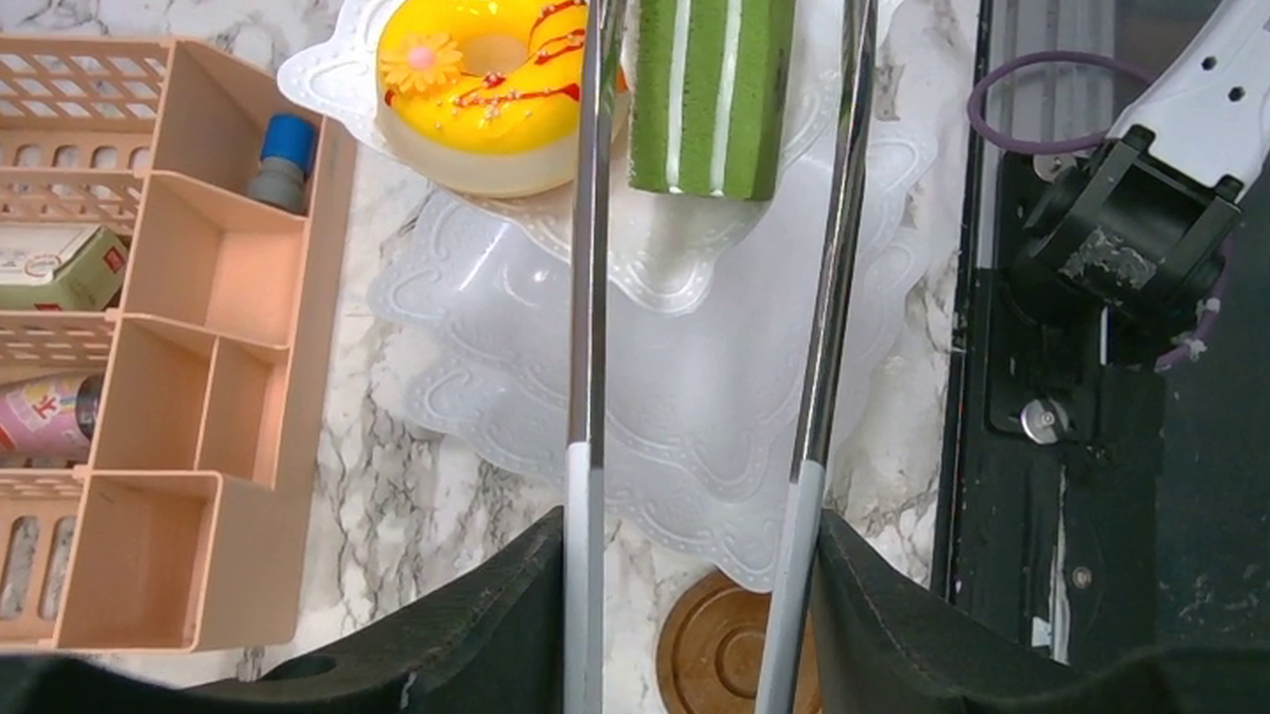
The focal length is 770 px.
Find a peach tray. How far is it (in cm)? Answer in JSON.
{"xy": [138, 546], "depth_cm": 39.3}
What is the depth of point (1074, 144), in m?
0.477
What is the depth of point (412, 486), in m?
0.454
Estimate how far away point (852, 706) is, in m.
0.100
